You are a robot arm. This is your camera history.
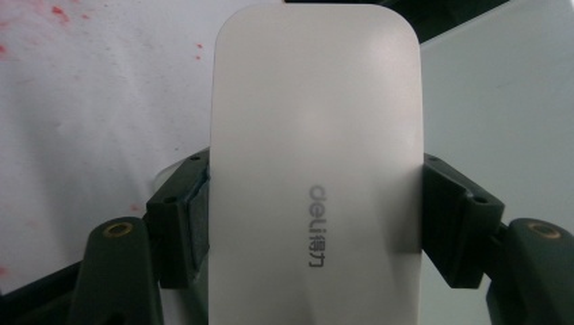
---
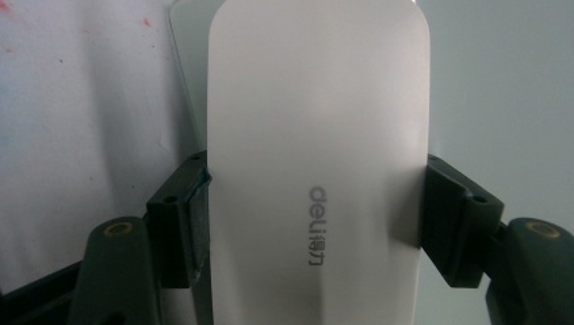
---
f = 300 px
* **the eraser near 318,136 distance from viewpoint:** 75 millimetres
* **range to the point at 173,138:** 108 millimetres
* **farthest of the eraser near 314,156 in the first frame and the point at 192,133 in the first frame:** the point at 192,133 in the first frame
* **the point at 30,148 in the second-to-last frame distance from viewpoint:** 89 millimetres
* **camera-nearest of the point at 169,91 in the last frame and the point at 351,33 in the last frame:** the point at 351,33 in the last frame
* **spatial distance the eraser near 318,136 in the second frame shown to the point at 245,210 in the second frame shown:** 27 millimetres
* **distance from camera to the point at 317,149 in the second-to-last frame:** 75 millimetres
